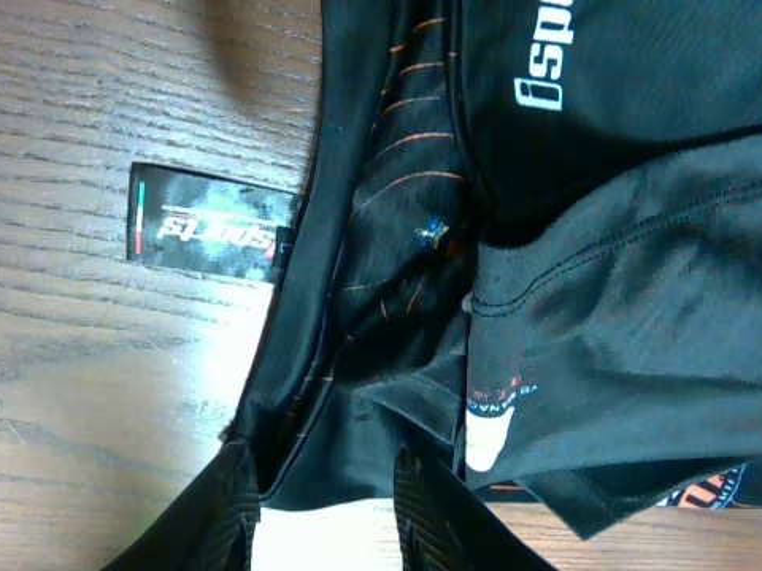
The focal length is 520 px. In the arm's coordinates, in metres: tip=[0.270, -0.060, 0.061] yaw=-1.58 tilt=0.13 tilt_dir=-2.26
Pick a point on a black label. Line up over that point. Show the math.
Black label: pixel (213, 224)
Going straight down, the gripper lands at: (299, 273)
Offset right in the picture: about -0.024 m
Offset up in the picture: about 0.017 m
Picture right, in the arm's axes = (cos(yaw), sin(yaw)) = (cos(-1.58), sin(-1.58)) = (-0.009, -1.000)
Picture up, in the arm's axes = (-sin(yaw), cos(yaw)) = (1.000, -0.009)
Move = offset right * picture right + offset up * picture up = -0.024 * (-0.009, -1.000) + 0.017 * (1.000, -0.009) = (0.017, 0.024) m
New position = tip + move = (0.270, -0.060) + (0.017, 0.024) = (0.287, -0.036) m
Length of the move = sqrt(0.017^2 + 0.024^2) = 0.029 m
Lined up to begin with (within 0.02 m)? 0.029 >= 0.02, so no
